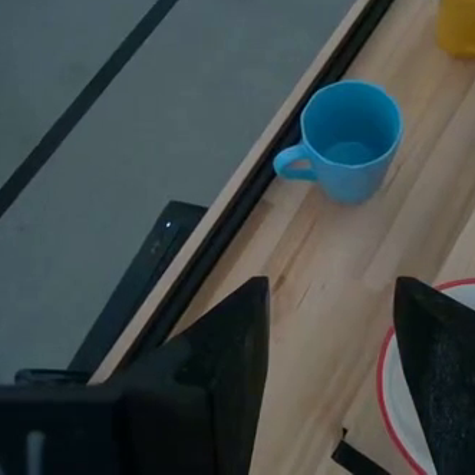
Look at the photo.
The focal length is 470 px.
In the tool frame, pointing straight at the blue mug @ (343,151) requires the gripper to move down.
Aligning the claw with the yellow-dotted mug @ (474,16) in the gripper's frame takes 0.160m right and 0.089m up.
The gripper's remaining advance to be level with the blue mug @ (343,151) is 0.390m.
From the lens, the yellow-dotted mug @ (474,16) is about 0.450m away.
